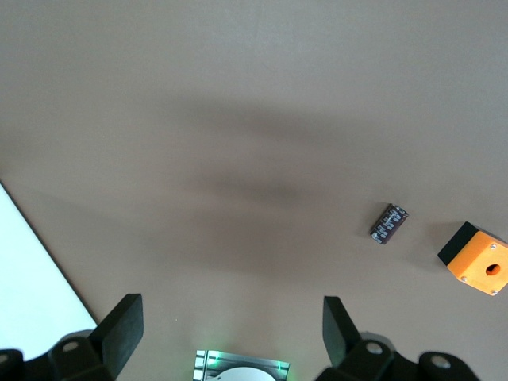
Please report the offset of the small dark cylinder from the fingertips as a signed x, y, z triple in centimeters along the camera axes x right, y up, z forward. 21.9, 1.2, 31.2
